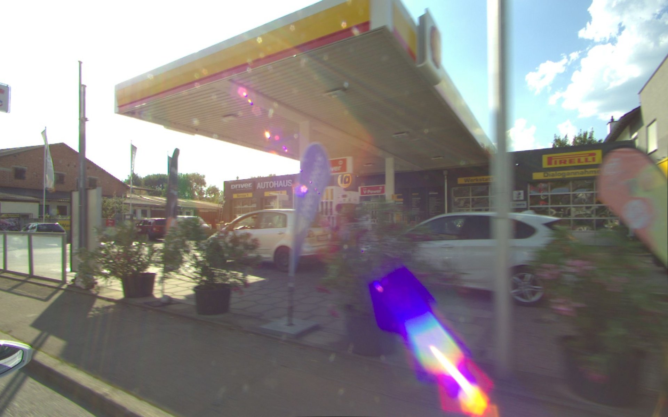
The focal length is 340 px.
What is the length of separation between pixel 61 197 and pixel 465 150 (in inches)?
1489

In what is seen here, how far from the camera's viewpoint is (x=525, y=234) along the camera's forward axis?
6062 millimetres

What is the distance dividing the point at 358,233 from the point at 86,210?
611 cm

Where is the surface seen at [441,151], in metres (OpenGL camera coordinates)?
(5.34, 3.02, -16.98)

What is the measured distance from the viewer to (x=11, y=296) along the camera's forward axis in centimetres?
602

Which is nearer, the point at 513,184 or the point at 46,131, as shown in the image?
the point at 513,184

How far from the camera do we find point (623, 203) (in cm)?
364

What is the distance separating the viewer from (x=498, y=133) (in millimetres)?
2773

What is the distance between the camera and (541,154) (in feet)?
61.7

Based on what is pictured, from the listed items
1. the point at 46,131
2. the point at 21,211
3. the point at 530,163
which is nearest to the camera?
the point at 530,163

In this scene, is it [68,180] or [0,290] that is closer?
[0,290]

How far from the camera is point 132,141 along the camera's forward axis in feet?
96.7

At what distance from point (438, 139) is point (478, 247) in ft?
30.9

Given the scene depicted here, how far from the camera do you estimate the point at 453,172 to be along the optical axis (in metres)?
21.3

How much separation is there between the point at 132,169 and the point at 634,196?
33.4 meters

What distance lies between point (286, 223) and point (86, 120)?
4.63 m

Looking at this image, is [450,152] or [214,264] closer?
[214,264]

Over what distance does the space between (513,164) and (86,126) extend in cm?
755

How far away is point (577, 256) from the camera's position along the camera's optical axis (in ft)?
9.04

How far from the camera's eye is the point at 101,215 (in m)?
6.52

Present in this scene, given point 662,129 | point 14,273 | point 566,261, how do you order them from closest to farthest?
1. point 566,261
2. point 14,273
3. point 662,129

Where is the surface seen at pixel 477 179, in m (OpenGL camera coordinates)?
(8.61, 2.02, -20.51)

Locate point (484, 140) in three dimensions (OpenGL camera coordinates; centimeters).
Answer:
(707, 339, -1609)
